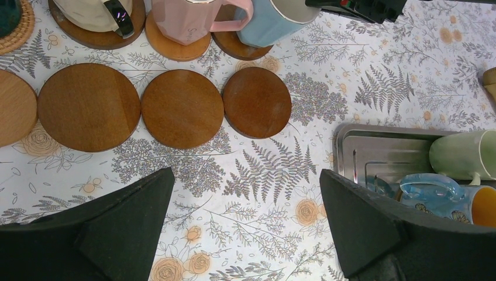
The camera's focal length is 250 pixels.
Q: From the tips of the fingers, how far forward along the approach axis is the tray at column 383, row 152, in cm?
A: 19.9
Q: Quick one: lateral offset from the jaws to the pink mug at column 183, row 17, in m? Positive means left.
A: +0.070
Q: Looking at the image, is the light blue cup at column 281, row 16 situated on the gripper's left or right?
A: right
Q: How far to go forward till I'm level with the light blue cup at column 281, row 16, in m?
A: 0.208
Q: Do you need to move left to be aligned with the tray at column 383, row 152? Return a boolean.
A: False
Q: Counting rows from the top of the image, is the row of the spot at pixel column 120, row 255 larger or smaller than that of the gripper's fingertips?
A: Larger
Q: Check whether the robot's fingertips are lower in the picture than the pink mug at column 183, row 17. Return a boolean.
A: True
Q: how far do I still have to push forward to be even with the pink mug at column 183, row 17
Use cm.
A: 19.8
